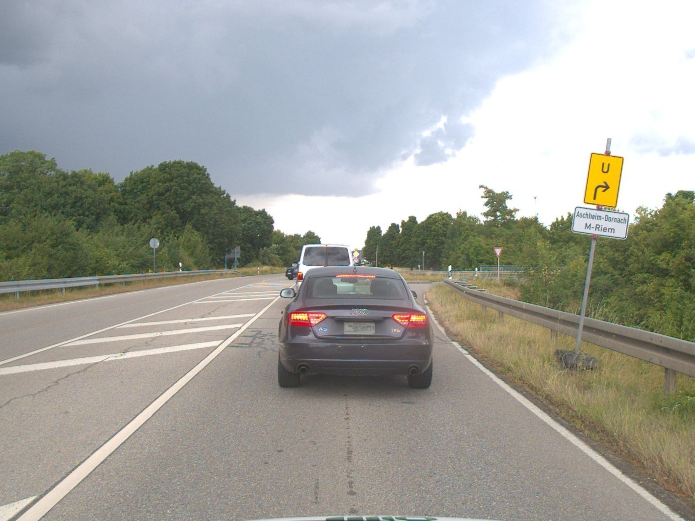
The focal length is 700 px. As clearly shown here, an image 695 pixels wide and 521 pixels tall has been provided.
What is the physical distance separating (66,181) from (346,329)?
67034mm

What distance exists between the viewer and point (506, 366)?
32.1 feet

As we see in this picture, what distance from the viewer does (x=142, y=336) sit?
13463 mm

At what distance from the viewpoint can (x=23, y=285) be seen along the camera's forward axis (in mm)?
21812

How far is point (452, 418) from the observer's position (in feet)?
22.1

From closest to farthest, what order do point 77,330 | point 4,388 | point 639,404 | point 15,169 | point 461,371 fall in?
point 639,404 → point 4,388 → point 461,371 → point 77,330 → point 15,169

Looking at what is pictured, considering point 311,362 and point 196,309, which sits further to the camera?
point 196,309

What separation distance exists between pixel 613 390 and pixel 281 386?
12.1 ft

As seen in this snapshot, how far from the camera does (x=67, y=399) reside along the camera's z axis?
7.41m

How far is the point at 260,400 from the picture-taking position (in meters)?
7.53

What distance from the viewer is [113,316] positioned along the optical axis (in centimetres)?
1827

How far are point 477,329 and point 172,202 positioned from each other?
65.7 metres

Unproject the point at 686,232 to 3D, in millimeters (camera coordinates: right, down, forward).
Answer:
(14018, -1114, 29093)

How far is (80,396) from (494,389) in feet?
15.4

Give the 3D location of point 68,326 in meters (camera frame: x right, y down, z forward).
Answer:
(-6.03, 1.36, 15.17)

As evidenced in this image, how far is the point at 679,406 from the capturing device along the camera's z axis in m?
6.41

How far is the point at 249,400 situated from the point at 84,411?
168cm

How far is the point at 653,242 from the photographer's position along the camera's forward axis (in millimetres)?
30102

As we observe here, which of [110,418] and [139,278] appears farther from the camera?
[139,278]

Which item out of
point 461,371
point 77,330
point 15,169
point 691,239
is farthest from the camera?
point 15,169

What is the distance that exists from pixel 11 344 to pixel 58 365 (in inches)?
115

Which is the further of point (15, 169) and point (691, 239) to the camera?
point (15, 169)

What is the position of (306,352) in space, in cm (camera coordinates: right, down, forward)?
(-44, 93, 745)
